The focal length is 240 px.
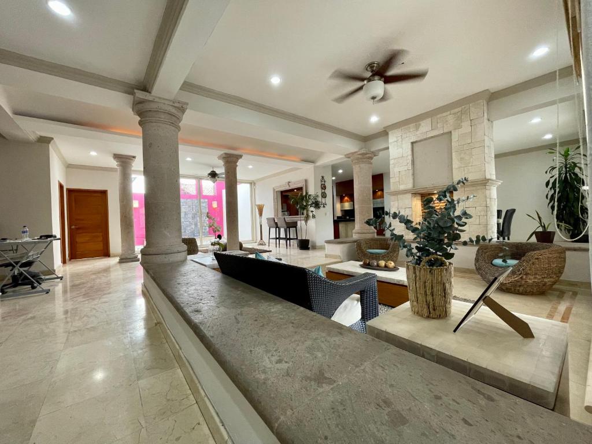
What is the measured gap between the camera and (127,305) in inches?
109

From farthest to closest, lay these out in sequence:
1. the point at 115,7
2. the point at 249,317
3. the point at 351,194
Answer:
the point at 351,194, the point at 115,7, the point at 249,317

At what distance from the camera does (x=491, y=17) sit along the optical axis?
2.39 m

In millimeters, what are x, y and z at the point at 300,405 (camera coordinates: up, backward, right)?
(-423, -554, 10)

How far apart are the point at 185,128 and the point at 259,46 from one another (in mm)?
2567

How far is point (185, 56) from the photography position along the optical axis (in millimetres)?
2320

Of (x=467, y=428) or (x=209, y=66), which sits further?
(x=209, y=66)

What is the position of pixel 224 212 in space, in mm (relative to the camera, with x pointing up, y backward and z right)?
(440, -11094, -3319)

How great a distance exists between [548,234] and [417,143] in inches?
102

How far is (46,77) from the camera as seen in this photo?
260 cm

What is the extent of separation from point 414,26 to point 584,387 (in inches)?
126

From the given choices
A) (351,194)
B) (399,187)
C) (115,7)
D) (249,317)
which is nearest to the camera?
(249,317)

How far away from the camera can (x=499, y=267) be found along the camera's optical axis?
310 cm

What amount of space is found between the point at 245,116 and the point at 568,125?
6686 millimetres

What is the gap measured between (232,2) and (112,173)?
23.2 feet

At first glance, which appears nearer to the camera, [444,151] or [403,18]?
[403,18]

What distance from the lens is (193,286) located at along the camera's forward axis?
176 centimetres

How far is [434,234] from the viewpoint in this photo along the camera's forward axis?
43.5 inches

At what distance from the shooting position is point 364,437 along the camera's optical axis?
46 cm

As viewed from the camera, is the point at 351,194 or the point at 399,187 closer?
the point at 399,187

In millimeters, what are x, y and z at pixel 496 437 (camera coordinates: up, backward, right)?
(-402, -448, 373)

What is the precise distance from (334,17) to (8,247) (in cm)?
637

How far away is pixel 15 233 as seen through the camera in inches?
181
